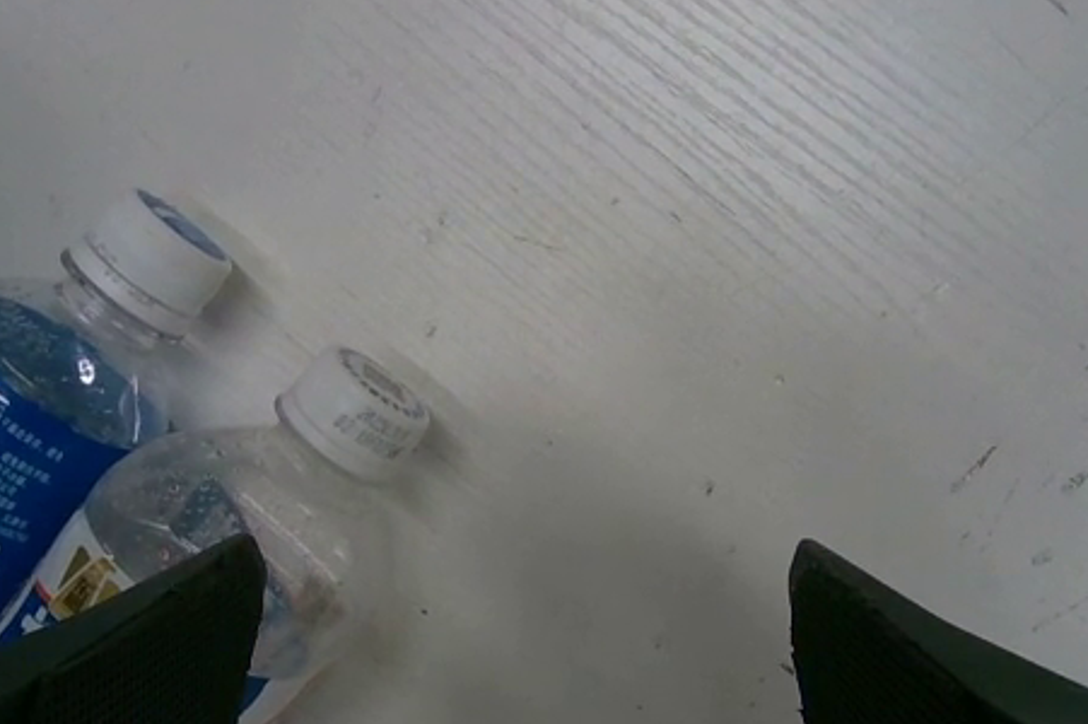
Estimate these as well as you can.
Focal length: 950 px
(1) For a person standing where the camera is and facing the same way, which hand, left or right, is farther from the cap at column 346, row 404?
Solution: Right.
(2) Is less or more of the cap at column 346, row 404 found on the photo's left half than on its right half?
Solution: More.
(3) Would the bottle at column 290, row 481 survive a crop that discards the right half of the image?
Solution: Yes.
